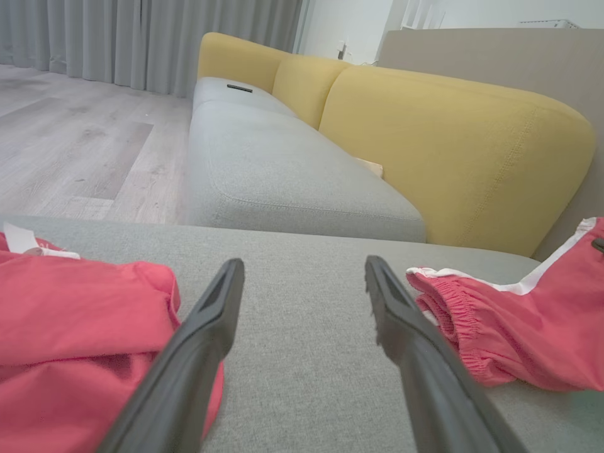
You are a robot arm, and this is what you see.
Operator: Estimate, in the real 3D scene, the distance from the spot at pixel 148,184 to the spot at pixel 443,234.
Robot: 44.8 inches
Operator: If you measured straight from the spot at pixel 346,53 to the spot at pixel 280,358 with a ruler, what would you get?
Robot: 91.2 inches
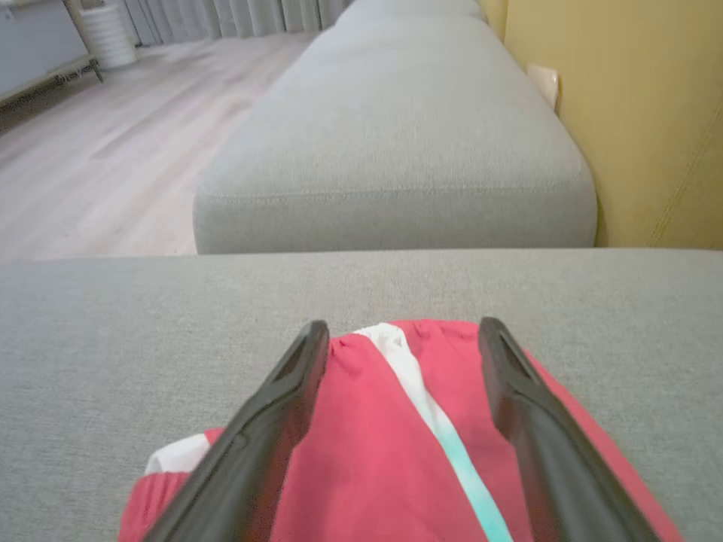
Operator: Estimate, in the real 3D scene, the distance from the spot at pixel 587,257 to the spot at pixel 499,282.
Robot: 3.6 inches
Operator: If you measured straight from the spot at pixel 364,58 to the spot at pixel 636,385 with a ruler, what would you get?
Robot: 31.7 inches
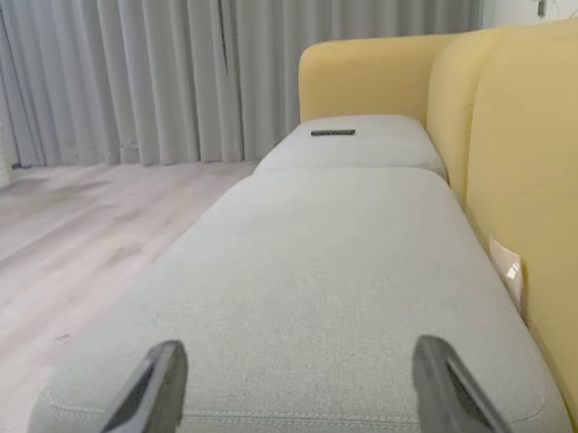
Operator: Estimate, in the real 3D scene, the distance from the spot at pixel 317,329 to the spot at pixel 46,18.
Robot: 146.1 inches
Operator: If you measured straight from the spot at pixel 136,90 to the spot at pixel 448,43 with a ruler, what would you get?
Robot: 83.2 inches
